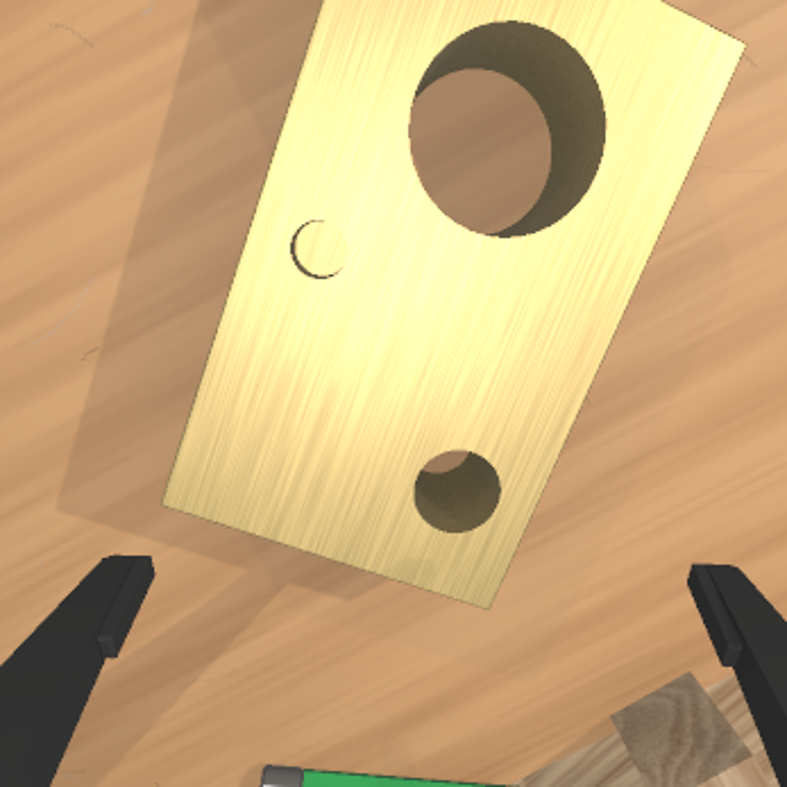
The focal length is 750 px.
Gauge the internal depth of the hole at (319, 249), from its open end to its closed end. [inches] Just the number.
0.5

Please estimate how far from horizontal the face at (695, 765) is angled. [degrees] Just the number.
90

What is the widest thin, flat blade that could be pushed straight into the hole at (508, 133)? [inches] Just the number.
1.5

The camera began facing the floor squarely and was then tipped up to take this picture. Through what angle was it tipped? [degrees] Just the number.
12

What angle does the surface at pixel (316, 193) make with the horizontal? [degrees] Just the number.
0

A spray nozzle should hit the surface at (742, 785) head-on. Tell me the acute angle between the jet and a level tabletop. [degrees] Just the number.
90

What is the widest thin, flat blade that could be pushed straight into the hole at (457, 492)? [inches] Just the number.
0.8

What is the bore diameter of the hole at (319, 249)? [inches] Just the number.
0.4

